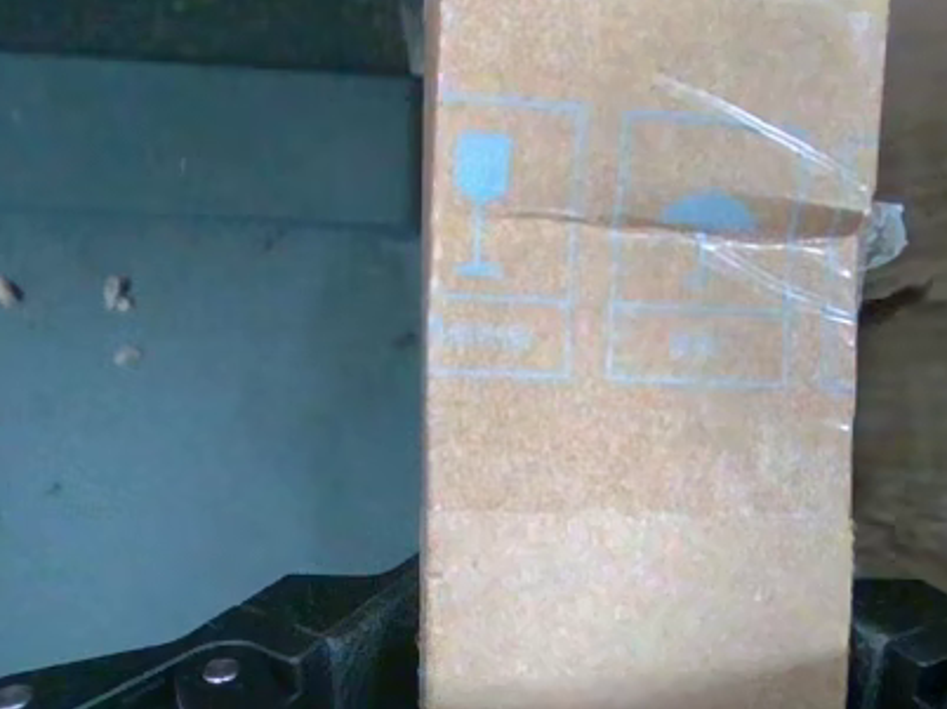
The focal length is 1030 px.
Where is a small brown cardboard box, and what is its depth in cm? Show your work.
Pixel: (651, 52)
Endpoints: (428, 449), (850, 454)
Size in pixels = √((850 - 428)² + (454 - 449)²) = 422 px
Physical size ≈ 5.0 cm
Depth = focal length × physical size / size in pixels = 1030 × 5.0 / 422 = 12.2 cm
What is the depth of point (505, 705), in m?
0.120
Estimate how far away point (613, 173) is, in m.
0.118
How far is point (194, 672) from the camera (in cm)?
10.9
